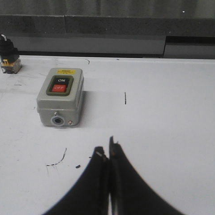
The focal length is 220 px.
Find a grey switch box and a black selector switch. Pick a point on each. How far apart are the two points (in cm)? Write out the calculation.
Grey switch box: at (60, 96), depth ≈ 31.0 cm
Black selector switch: at (8, 55), depth ≈ 43.7 cm
Offset in the image plane ≈ 15.2 cm
Depth offset = 43.7 - 31.0 = 12.7 cm
Straight-line distance = √(offset in the image plane² + depth offset²) = √(15.2² + 12.7²) = 19.8 cm
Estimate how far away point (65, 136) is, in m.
0.317
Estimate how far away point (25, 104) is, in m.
0.377
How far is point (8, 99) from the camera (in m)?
0.389
